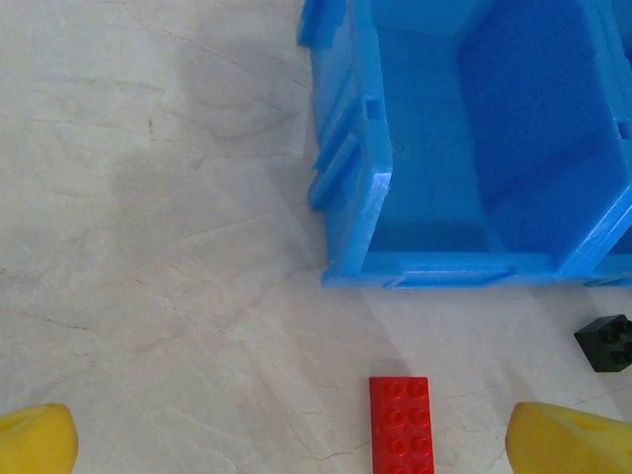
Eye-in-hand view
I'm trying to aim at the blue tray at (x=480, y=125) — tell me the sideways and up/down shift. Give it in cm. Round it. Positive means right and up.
(15, 2)
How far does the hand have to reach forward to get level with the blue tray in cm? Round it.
28
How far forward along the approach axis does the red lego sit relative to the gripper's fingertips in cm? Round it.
12
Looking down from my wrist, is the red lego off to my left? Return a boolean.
False
